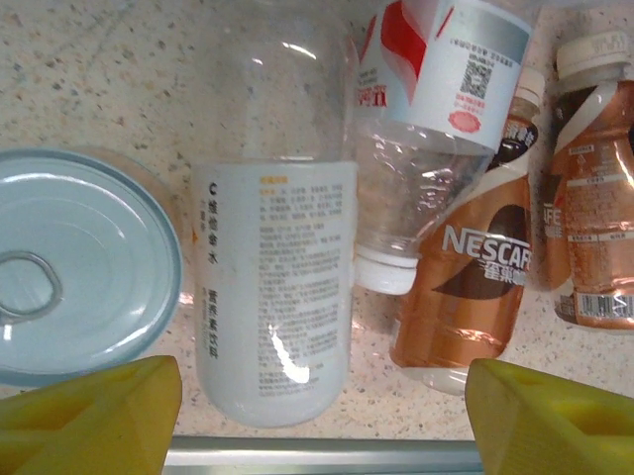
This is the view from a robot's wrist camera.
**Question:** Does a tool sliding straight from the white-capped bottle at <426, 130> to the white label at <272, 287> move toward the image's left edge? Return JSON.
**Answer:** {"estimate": "yes"}

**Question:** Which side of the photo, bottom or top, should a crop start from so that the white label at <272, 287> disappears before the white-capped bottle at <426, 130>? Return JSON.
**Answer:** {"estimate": "bottom"}

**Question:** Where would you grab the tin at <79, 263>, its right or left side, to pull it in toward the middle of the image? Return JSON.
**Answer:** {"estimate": "right"}

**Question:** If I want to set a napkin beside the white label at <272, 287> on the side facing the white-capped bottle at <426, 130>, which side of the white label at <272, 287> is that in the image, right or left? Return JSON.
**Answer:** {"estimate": "right"}

